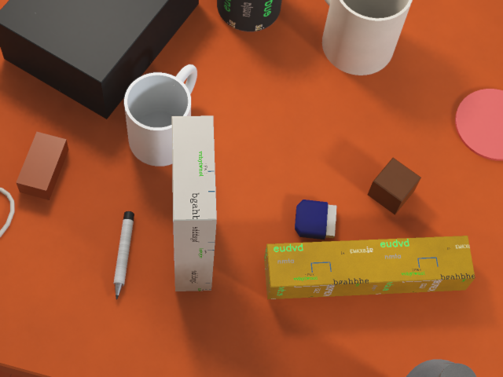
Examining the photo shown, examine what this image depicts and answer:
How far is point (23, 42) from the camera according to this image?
3.276ft

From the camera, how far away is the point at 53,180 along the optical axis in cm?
99.7

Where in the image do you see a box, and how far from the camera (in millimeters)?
[368, 267], 949 millimeters

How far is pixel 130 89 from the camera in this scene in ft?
3.18

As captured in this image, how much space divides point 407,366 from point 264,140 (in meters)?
0.28

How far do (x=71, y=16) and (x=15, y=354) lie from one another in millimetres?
350

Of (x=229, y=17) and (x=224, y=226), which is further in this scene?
(x=229, y=17)

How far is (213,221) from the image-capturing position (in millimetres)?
807

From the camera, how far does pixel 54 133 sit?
1033 mm

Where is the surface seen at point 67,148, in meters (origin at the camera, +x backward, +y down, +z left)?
(-1.021, -0.042, 0.194)

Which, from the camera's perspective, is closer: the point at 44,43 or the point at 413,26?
the point at 44,43

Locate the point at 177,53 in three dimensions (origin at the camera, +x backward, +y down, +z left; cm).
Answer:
(-108.4, -15.2, 8.4)

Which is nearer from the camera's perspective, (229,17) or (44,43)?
(44,43)

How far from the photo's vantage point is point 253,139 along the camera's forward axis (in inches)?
41.12

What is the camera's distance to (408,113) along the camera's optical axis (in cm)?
107.0

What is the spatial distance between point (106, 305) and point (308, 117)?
0.30m

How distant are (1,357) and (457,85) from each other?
574 millimetres

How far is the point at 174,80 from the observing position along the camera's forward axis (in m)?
0.98
